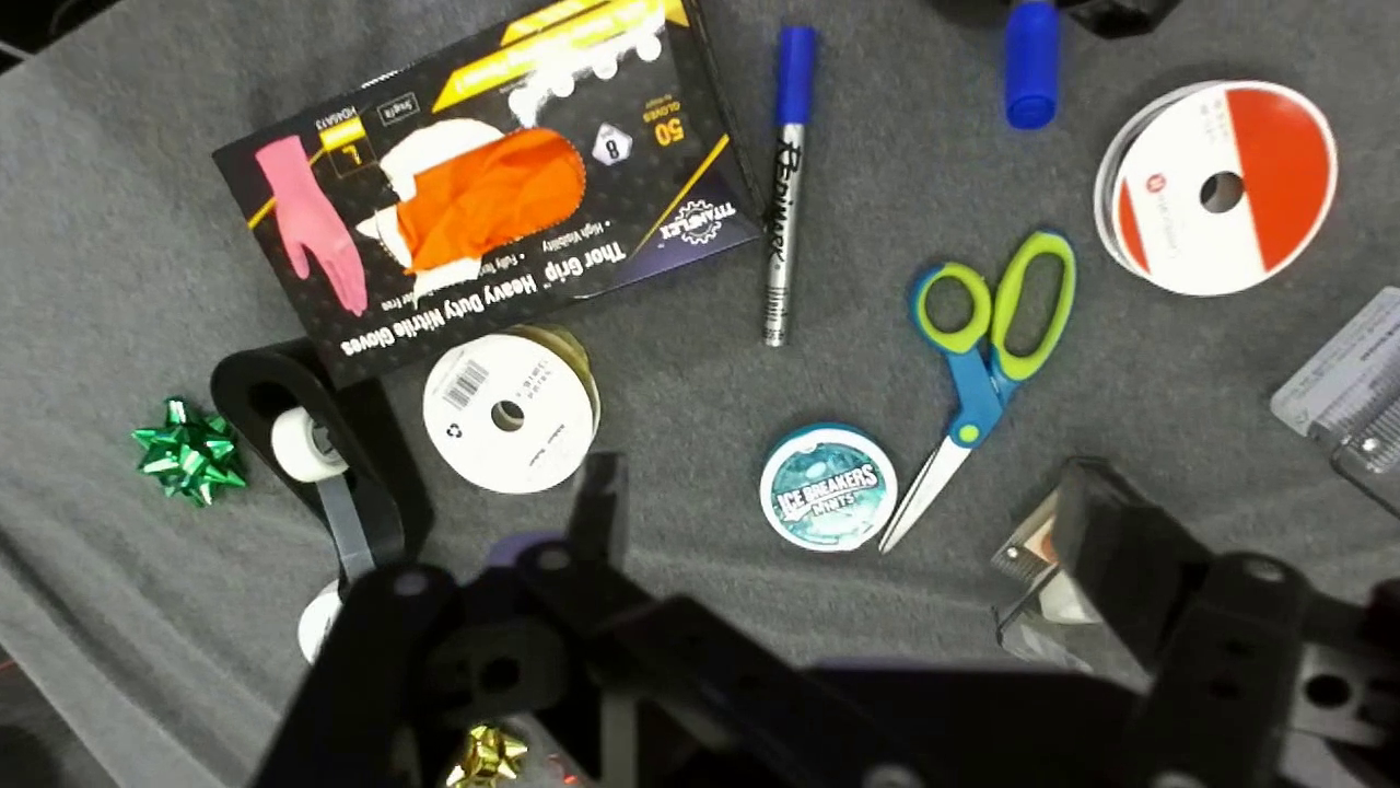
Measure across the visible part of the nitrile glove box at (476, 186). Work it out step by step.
Actual size ≈ 23.9 cm
Endpoints: (270, 261), (722, 97)
Apparent size = √((722 − 270)² + (261 − 97)²) = 481 px
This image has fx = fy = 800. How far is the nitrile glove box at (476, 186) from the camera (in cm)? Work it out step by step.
Distance from the camera = focal length × actual size ÷ apparent size = 800 × 23.9 ÷ 481 = 39.8 cm
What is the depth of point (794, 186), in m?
0.41
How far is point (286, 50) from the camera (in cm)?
42.0
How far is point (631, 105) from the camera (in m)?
0.36
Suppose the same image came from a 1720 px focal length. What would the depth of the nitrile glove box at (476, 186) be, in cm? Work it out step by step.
Distance from the camera = focal length × actual size ÷ apparent size = 1720 × 23.9 ÷ 481 = 85.5 cm
